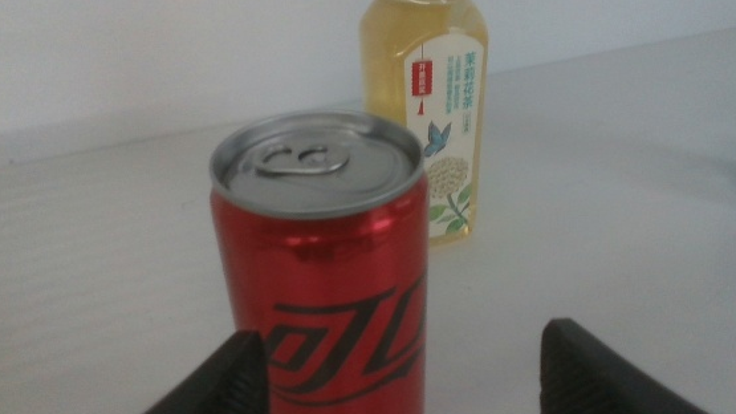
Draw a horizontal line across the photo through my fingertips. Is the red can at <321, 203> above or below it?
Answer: Above.
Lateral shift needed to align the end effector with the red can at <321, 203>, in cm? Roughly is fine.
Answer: 2 cm left.
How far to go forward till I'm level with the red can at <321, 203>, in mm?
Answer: 29 mm.
